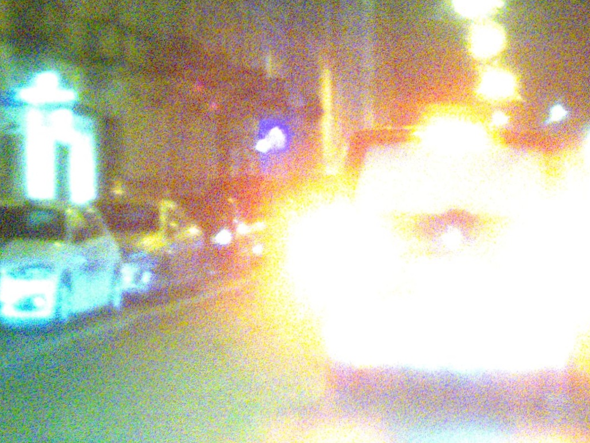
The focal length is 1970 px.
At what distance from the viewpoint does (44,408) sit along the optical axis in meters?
13.4

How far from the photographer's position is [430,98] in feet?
43.4

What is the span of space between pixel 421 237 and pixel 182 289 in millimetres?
13701

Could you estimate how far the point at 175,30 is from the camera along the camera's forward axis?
5061 cm

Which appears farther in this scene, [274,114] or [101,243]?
[274,114]

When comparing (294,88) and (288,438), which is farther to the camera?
(294,88)

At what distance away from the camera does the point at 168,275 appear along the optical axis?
86.2 feet

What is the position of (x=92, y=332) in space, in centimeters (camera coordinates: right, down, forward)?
(-210, 115, 2049)

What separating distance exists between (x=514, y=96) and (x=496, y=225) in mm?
871

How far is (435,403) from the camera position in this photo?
13.4 metres

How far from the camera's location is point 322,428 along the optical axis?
12.5 meters

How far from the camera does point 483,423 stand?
1260cm

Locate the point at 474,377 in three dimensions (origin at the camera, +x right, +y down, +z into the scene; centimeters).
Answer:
(121, 104, 1325)

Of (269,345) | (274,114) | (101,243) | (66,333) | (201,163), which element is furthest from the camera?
(274,114)

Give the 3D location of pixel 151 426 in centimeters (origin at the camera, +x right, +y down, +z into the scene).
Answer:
(-90, 128, 1238)

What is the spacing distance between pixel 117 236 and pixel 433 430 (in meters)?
10.6

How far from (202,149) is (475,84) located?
4240cm

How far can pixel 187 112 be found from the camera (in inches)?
2181

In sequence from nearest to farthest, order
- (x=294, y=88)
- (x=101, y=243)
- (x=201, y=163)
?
(x=101, y=243)
(x=201, y=163)
(x=294, y=88)

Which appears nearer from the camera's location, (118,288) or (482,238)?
(482,238)

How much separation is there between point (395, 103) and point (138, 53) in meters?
30.3

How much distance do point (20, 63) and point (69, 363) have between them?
61.6 ft

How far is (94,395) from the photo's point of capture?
14433 mm
